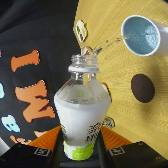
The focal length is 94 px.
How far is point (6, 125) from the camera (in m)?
0.702
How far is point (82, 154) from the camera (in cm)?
11.8
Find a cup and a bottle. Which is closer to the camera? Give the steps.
Cup: at (146, 36), depth ≈ 14.1 cm
Bottle: at (82, 114), depth ≈ 7.8 cm
Comparison: 7.8 < 14.1
Closer: bottle
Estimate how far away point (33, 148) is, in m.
0.066
